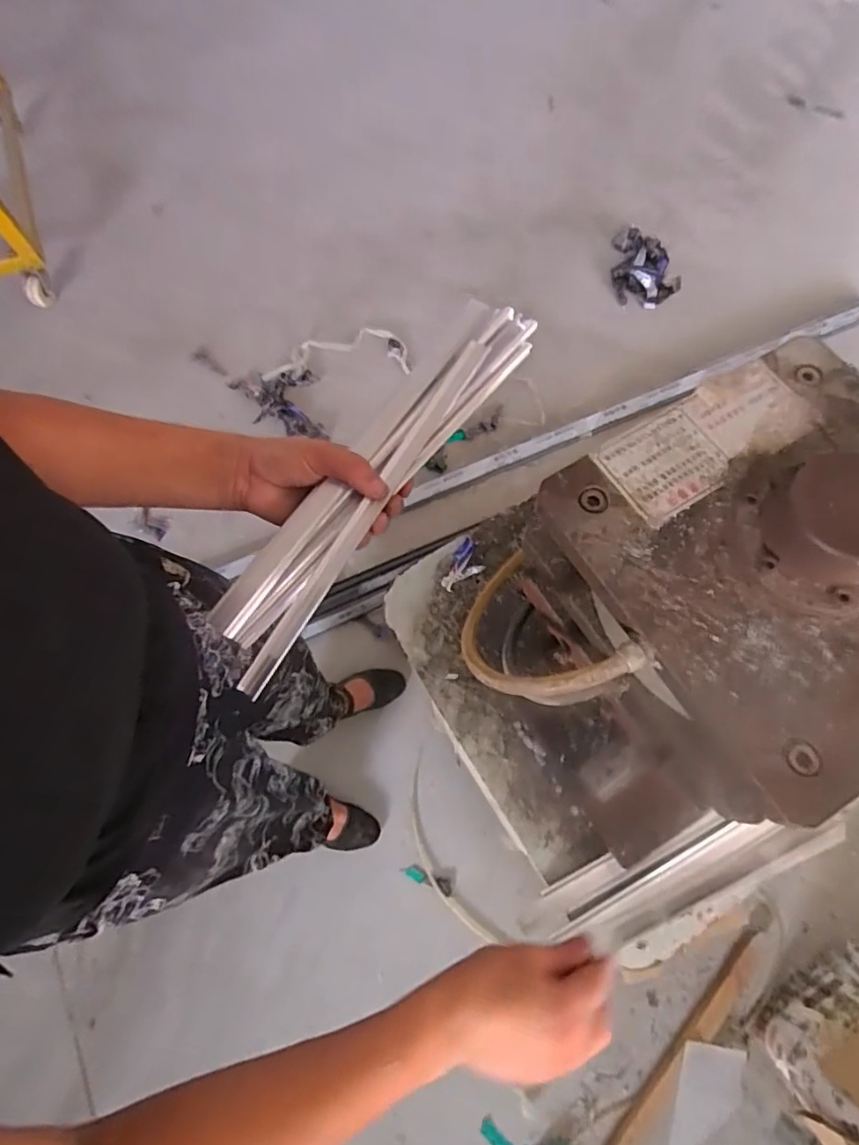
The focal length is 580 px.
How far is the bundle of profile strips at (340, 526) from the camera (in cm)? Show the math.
Edges: (532, 318), (237, 688)
True span ~ 37.7 cm
Apparent span = sqrt((532 - 237)**2 + (688 - 318)**2) = 473 px
Distance = focal length * true span / apparent span = 580 * 37.7 / 473 = 46.2 cm
